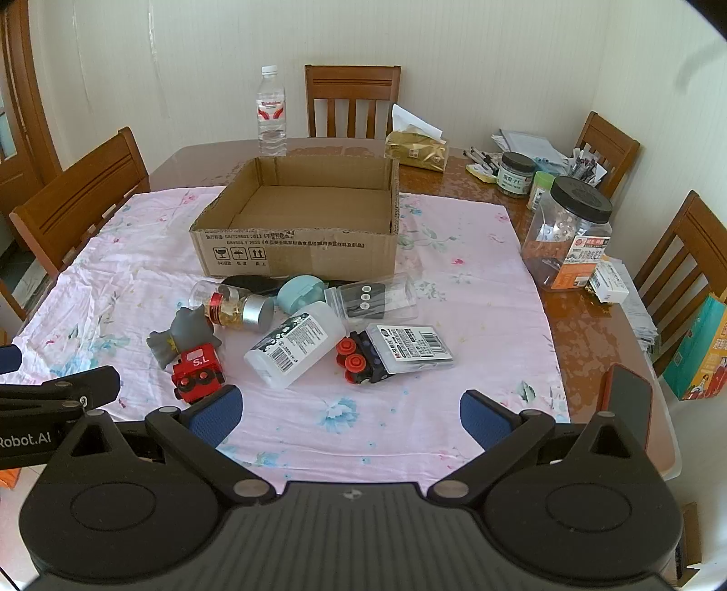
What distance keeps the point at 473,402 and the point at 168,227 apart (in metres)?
0.552

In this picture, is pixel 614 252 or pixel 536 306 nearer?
pixel 536 306

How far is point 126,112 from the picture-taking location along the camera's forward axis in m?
1.227

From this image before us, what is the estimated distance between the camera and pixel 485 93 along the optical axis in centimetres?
115.3

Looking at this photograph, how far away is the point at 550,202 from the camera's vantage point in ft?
1.214

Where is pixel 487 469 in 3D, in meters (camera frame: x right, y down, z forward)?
(0.028, 0.033, 0.061)

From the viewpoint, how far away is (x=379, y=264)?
38.6cm

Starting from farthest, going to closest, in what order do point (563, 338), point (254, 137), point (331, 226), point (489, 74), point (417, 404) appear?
point (254, 137) → point (489, 74) → point (331, 226) → point (563, 338) → point (417, 404)

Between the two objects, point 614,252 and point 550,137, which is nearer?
point 614,252

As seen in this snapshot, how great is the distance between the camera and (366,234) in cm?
35.8

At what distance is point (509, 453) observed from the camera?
6.6 cm

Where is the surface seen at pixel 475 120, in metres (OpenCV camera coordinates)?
(0.548, -0.848, 1.258)

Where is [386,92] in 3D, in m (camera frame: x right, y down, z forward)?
(0.141, -0.885, 1.155)

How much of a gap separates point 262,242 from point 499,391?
30.5 cm

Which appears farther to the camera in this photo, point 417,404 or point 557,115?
point 557,115

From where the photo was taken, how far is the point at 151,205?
0.561 meters

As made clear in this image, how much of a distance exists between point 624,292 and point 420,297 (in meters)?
0.313

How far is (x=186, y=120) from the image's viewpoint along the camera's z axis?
1.305 m

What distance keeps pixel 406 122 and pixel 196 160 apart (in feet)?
1.681

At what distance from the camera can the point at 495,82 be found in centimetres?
110.7

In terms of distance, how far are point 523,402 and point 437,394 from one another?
9.3 centimetres

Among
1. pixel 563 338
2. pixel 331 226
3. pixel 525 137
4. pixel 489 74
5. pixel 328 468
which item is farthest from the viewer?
pixel 525 137

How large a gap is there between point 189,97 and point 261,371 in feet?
5.088
